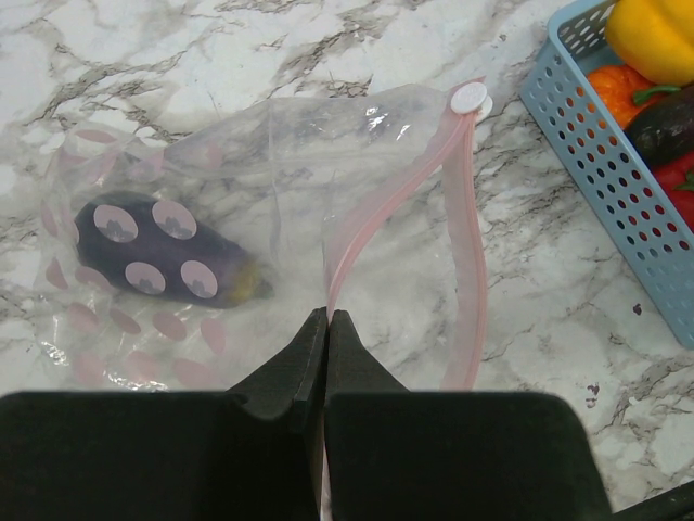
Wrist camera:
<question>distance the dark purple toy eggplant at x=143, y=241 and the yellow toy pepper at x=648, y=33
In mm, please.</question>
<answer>412 mm.</answer>
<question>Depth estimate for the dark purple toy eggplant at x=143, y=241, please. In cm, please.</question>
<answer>33.5 cm.</answer>
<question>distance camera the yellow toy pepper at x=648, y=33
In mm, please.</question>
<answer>308 mm.</answer>
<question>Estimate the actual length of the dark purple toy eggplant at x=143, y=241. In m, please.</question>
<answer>0.147 m.</answer>
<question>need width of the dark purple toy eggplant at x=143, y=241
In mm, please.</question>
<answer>76 mm.</answer>
